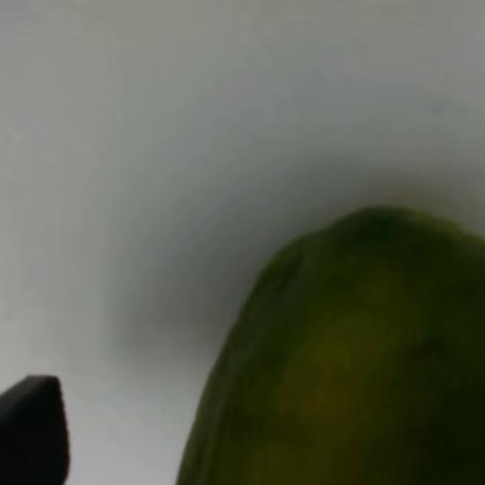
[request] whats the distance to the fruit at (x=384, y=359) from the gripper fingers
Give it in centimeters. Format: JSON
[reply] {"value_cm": 3.0}
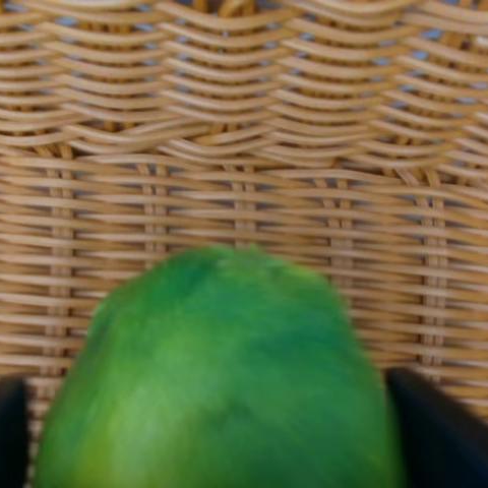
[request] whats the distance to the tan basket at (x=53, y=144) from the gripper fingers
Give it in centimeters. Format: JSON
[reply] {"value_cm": 9.5}
